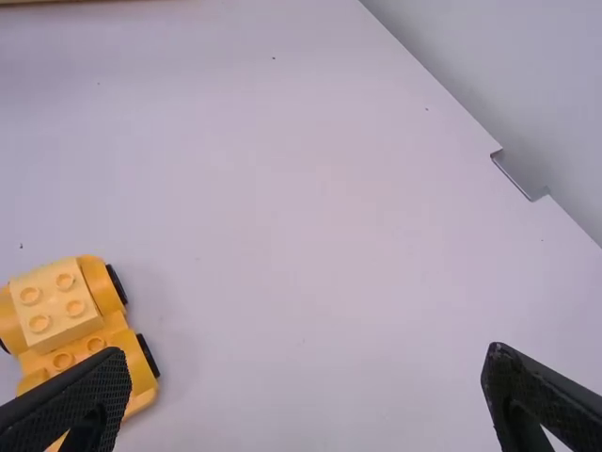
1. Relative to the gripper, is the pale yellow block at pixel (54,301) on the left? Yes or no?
yes
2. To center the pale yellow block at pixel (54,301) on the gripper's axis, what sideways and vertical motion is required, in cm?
left by 12.5, down by 3.9
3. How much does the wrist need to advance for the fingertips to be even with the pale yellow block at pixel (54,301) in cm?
7.8
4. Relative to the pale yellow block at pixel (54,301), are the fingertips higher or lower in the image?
lower
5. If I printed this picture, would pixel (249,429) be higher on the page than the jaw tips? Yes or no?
no
